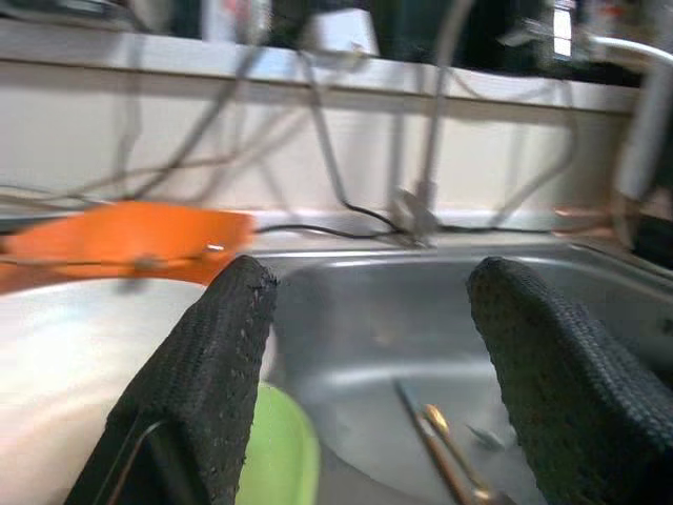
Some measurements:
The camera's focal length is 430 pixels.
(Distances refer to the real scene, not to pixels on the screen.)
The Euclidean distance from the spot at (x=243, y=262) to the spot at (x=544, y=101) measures 65.7 cm.
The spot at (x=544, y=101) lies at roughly 61.7 cm from the camera.
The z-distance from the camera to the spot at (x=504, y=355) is 8.6 cm.
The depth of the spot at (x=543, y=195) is 70.8 cm.
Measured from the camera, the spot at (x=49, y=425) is 23.3 cm away.
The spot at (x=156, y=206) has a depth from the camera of 45.6 cm.
